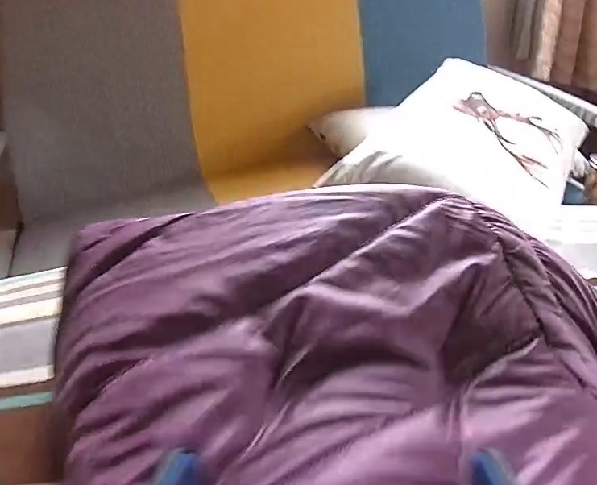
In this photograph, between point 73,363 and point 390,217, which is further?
point 390,217

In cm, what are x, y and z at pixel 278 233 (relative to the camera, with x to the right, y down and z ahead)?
(-0.7, -0.3, 17.7)

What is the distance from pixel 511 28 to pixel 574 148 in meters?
0.792

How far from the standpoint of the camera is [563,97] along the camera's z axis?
96.4cm

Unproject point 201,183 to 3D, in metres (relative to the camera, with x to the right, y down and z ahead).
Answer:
(-0.185, -0.117, 0.940)

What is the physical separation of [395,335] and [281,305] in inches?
1.44

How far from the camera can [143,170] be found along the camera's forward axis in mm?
924

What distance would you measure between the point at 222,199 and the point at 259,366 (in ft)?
2.473

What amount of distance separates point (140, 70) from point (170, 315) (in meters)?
0.839

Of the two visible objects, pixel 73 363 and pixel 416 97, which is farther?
pixel 416 97

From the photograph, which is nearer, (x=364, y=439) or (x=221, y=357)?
(x=364, y=439)

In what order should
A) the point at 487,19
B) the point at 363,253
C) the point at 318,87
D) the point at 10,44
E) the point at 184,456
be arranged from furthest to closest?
the point at 487,19, the point at 318,87, the point at 10,44, the point at 363,253, the point at 184,456

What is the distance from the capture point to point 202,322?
0.153 meters

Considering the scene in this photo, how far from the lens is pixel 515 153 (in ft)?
2.313

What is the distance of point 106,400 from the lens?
0.137 metres

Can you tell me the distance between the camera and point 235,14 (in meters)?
0.901

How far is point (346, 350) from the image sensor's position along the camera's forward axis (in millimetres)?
142

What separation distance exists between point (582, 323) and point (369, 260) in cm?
9.1

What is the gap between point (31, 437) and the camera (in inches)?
8.05

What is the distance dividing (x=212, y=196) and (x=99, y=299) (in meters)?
0.726

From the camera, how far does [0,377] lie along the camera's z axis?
23.9 centimetres

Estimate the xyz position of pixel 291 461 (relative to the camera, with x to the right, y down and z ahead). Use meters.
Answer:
(-0.002, 0.054, 0.114)

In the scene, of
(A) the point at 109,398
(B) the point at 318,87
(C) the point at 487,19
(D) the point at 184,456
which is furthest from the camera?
(C) the point at 487,19
